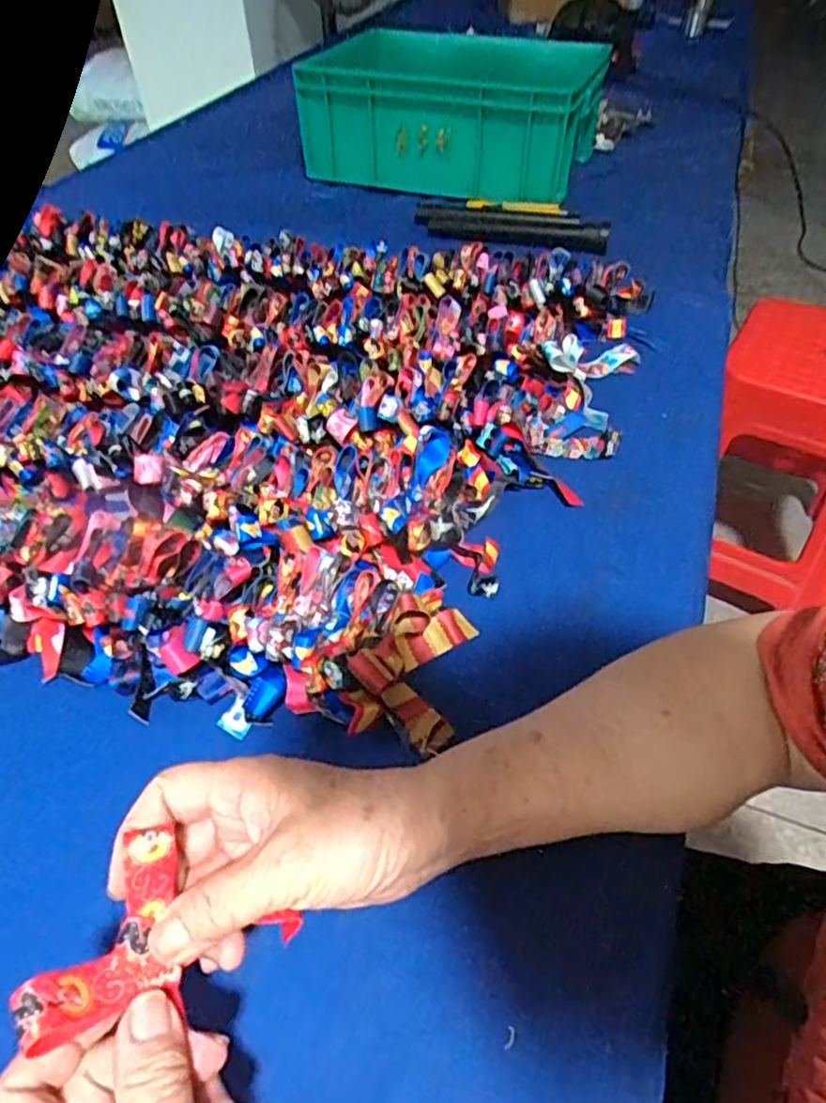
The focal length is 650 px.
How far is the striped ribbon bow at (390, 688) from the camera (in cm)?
41.8
